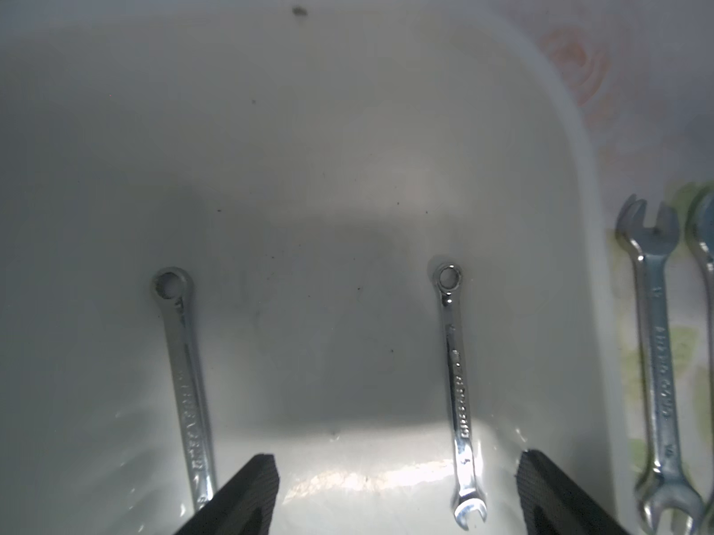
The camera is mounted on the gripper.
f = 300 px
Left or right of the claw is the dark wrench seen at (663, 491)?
right
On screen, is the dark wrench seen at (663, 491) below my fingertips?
yes
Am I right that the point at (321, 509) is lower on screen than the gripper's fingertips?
yes
